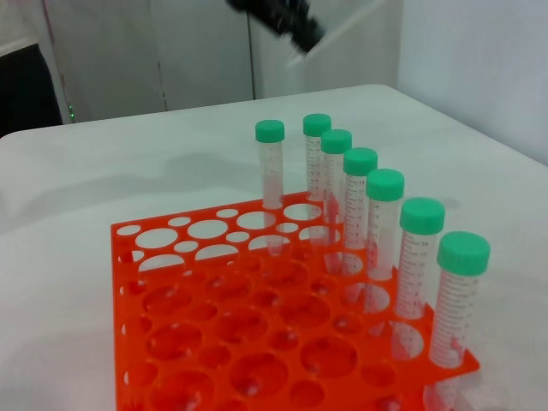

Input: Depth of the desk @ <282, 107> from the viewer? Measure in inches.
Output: The depth is 31.9 inches.
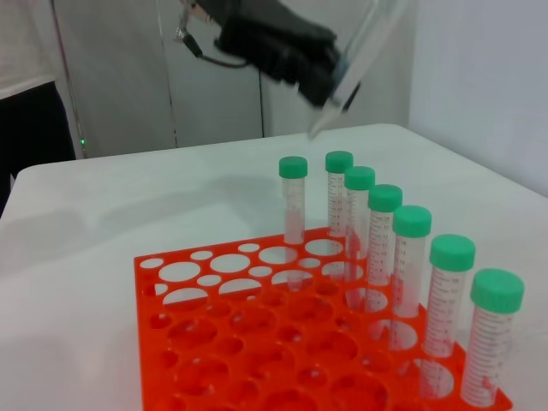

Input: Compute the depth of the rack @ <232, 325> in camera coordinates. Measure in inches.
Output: That's 12.4 inches.
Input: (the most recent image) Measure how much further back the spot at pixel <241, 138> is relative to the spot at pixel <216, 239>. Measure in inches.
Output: Something like 70.1 inches.
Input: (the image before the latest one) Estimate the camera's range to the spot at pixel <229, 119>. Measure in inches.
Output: The depth is 30.2 inches.
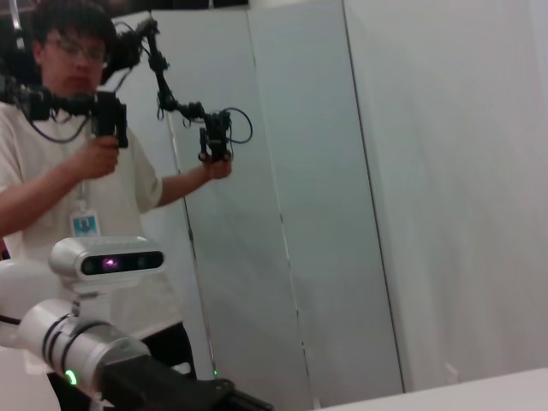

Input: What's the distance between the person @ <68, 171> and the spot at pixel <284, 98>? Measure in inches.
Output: Roughly 48.1 inches in a straight line.
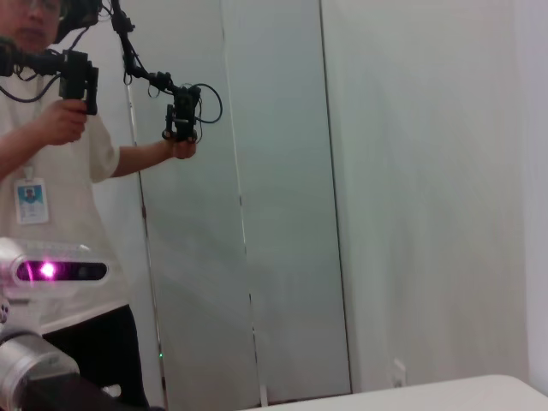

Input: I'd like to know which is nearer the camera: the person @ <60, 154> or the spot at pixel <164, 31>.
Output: The person @ <60, 154>, by the look of it.
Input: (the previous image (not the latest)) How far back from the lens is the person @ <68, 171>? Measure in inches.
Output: I'd say 41.0 inches.
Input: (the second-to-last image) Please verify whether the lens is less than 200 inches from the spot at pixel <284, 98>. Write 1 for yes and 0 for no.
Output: 1
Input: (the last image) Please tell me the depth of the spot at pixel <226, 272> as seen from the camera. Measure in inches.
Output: Depth: 81.0 inches.
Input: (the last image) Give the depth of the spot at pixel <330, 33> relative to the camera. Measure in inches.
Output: 80.4 inches, roughly.
